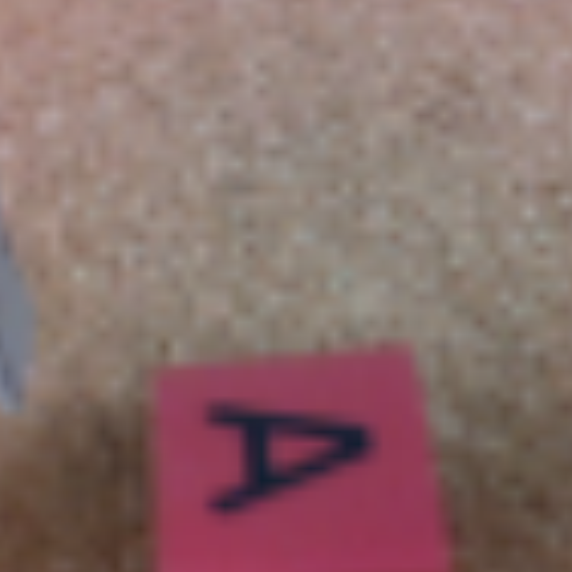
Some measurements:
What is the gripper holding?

I can't see the gripper holding anything in this photo.

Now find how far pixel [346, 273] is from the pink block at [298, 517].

approximately 8.3 centimeters

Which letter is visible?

A capital A, turned sideways

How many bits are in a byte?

Eight bits

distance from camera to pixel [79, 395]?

approximately 21.2 centimeters

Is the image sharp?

No, it's blurry and low-resolution.

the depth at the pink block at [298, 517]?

approximately 15.0 centimeters

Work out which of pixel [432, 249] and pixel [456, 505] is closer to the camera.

pixel [456, 505]

